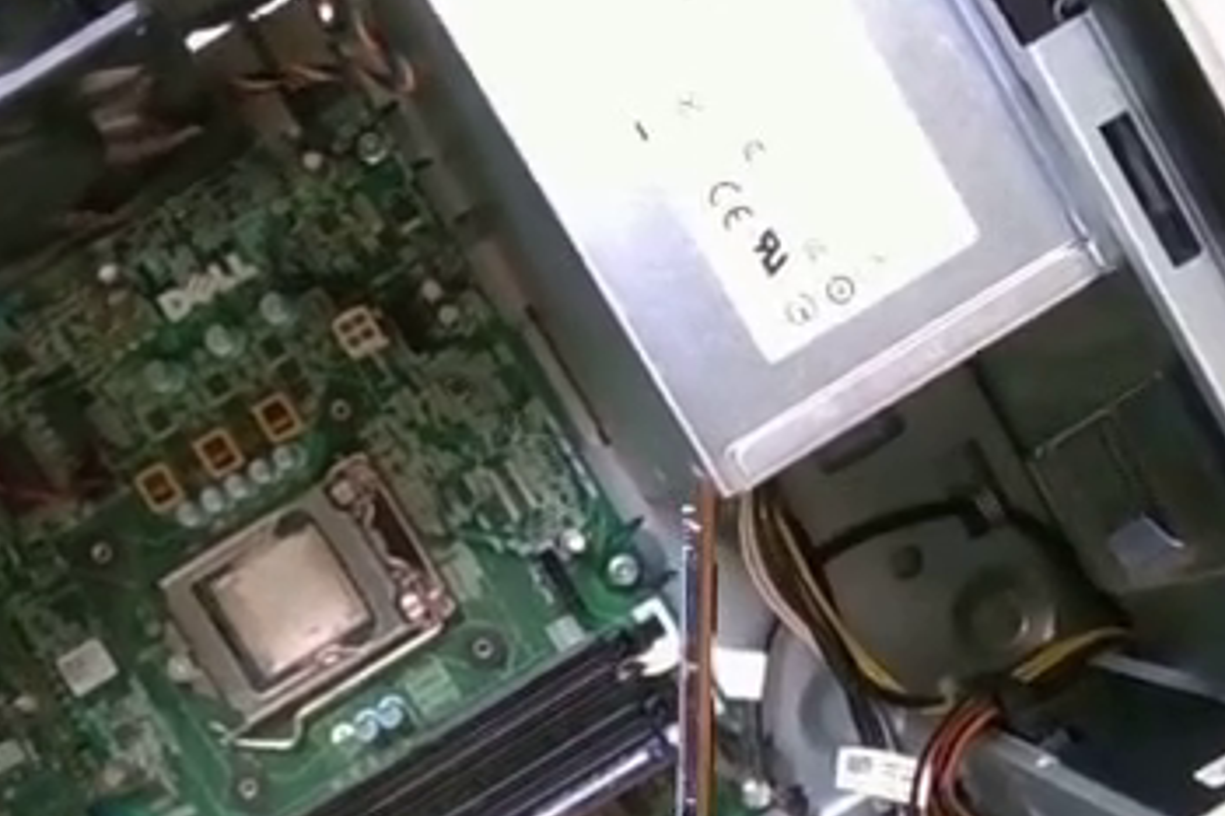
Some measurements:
I'm wondering whether the CPU socket is less wide than 30 millimeters.

No

